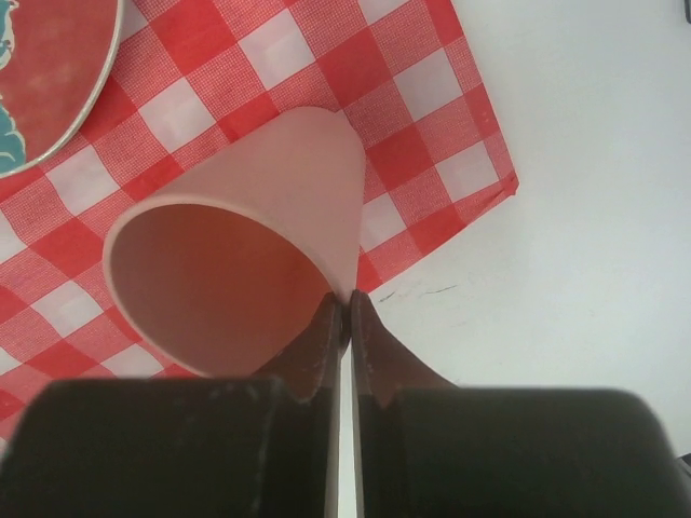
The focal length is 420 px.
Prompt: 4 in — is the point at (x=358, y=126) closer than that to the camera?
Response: no

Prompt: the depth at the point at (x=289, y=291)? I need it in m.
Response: It's 0.195 m away.

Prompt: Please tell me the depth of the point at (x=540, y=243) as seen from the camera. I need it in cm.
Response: I'd estimate 30.0 cm.

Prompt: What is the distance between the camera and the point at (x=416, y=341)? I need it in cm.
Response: I'd estimate 31.7 cm.

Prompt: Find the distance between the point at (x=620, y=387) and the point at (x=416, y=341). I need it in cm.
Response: The distance is about 20.2 cm.

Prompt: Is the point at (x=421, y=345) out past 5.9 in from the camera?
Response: yes

